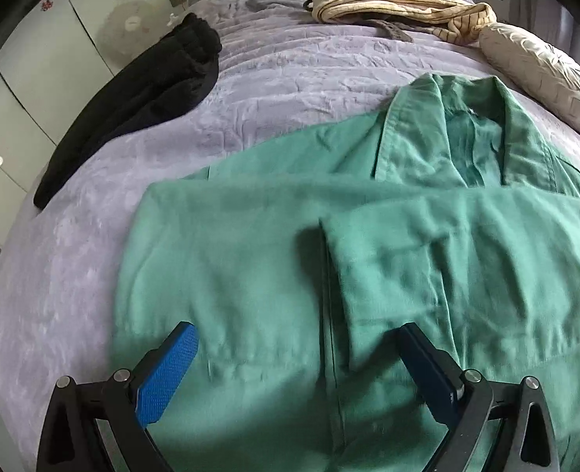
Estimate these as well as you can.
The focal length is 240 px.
distance camera to the green jacket at <236, 269>: 140 millimeters.
distance camera to the lilac bedspread at <294, 72>: 280 millimeters.
distance camera to the spot at pixel <156, 167>: 220 millimeters.
distance camera to the spot at pixel <302, 352>: 112 millimeters.
distance camera to the black garment at <137, 103>: 282 millimeters.
